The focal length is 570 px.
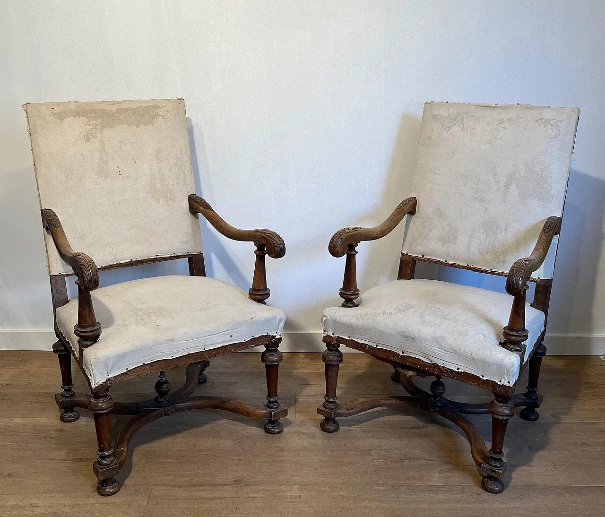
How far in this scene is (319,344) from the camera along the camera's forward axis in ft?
8.68

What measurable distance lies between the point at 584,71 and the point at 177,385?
2.09 metres

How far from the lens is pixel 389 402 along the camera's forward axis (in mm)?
2104

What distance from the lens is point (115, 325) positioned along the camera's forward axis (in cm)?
169

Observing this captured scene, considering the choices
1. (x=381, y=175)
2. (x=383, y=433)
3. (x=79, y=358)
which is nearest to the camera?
(x=79, y=358)

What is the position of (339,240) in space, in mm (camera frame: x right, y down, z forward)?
(120, -58, 1871)

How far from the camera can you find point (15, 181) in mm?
2447

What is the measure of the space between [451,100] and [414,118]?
163 mm

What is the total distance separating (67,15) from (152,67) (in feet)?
1.22

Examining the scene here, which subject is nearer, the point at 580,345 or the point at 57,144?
the point at 57,144

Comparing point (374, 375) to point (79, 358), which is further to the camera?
point (374, 375)

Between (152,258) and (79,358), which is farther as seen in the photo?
(152,258)

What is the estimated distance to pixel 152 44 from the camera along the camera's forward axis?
2.28 m

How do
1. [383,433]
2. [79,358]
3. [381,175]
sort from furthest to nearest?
1. [381,175]
2. [383,433]
3. [79,358]

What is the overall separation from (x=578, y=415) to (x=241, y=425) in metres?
1.25

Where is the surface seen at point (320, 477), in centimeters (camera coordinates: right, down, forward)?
(6, 69, 179)

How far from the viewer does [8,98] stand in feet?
7.65

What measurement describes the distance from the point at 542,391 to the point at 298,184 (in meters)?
1.32

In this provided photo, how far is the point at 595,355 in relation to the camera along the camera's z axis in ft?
8.67

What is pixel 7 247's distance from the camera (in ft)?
8.33

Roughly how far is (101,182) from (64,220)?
0.18 meters

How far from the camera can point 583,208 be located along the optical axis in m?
2.46

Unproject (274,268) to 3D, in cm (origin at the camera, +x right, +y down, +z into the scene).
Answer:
(-12, 5, 255)
